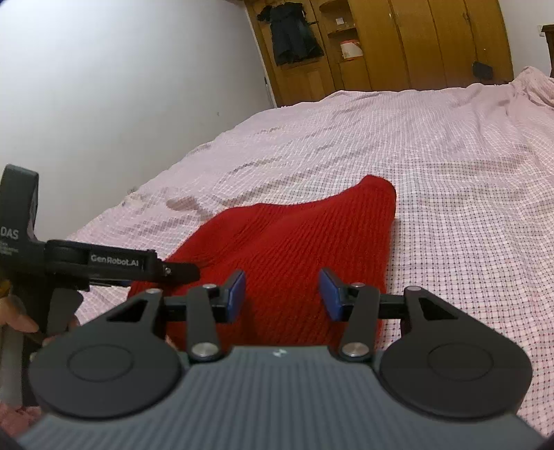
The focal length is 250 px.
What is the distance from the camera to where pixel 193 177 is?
2.341 ft

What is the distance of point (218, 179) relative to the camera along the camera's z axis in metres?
0.62

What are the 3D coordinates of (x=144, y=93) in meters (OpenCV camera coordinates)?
(-1.148, -1.021, 1.800)

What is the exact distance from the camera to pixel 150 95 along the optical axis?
1.86 meters

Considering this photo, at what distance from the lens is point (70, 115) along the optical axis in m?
1.27

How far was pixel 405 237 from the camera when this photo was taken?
0.28 meters

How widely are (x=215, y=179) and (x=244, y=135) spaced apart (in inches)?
18.79

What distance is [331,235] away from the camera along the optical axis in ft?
0.61

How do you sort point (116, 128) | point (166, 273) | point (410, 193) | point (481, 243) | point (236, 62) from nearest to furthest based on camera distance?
point (166, 273) < point (481, 243) < point (410, 193) < point (116, 128) < point (236, 62)

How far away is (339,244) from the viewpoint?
179mm

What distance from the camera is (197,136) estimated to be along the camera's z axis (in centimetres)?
236.8

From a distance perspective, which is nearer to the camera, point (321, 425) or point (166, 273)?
point (321, 425)

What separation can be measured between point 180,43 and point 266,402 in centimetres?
280.7

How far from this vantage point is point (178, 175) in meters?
0.81

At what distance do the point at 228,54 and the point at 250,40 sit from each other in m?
0.61

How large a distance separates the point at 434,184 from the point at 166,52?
250.4 centimetres

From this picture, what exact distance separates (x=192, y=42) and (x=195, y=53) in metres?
0.14

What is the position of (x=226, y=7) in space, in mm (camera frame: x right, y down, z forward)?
(-690, -2686, 2505)

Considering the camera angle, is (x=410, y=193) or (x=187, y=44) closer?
(x=410, y=193)

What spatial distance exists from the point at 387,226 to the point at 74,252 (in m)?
0.24

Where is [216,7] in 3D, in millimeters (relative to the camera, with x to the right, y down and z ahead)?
(-784, -2536, 2347)

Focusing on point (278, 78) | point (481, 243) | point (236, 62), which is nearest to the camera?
point (481, 243)

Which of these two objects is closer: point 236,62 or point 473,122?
point 473,122
